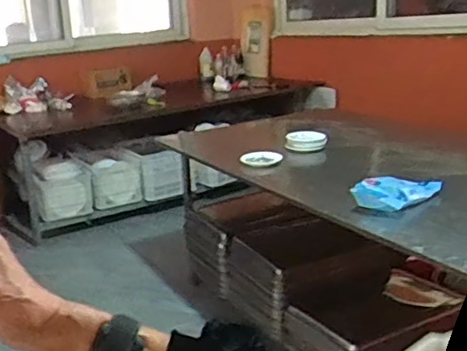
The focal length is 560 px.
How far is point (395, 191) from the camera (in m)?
1.60
